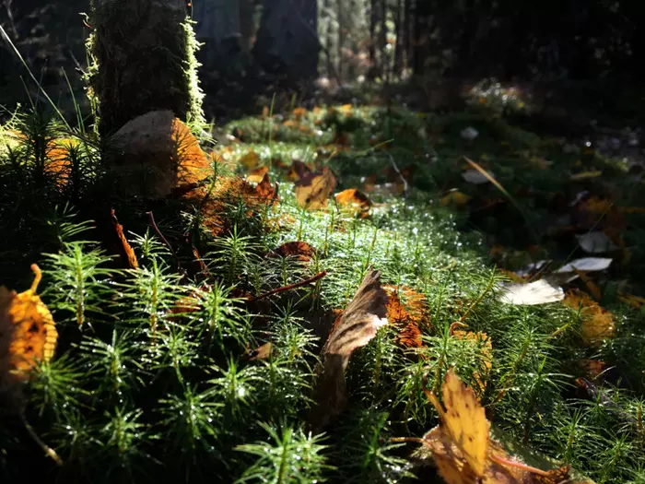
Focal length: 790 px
Between the thin stick at (288, 287) and the yellow leaf at (591, 318), the distance is 183mm.
Between the decaying leaf at (475, 444) and the orange leaf at (345, 345), the distance is 58mm.
Measured along its longest side, the orange leaf at (345, 345) is about 61mm.
The thin stick at (288, 287) is approximately 2mm in width.
The depth at the yellow leaf at (591, 318) is 412mm.
Between the decaying leaf at (475, 444) and the thin stick at (288, 287), the object deeper in the scene is the thin stick.
